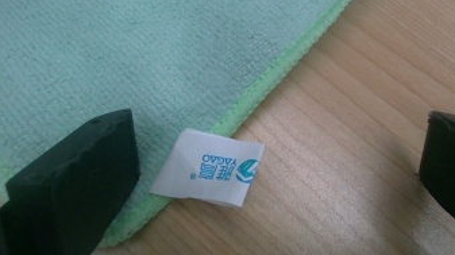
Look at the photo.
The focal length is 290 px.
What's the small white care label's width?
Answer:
2.7 centimetres
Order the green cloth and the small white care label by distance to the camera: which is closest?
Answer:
the small white care label
